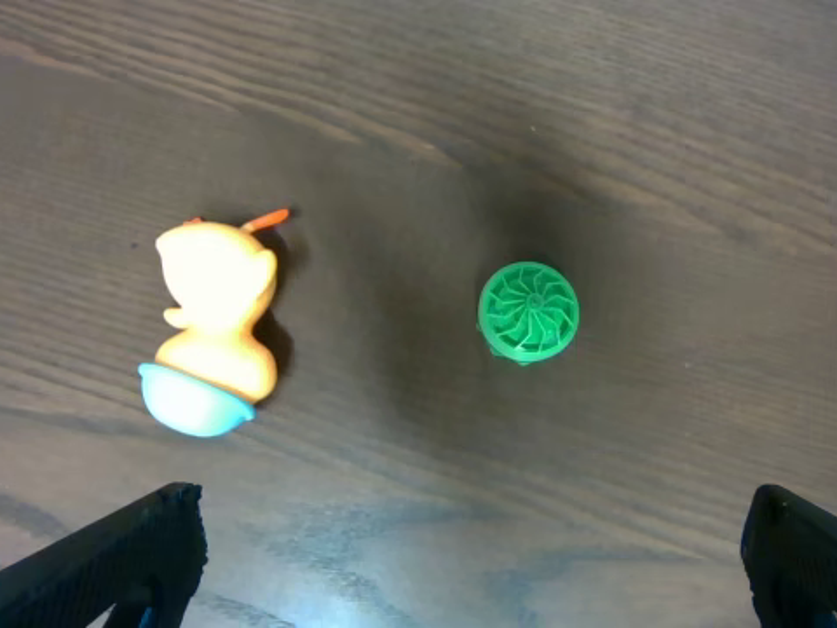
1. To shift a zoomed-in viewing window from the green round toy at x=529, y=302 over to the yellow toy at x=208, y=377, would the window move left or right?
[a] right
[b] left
[b]
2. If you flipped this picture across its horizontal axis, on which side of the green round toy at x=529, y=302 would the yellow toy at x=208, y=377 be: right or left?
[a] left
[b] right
[a]
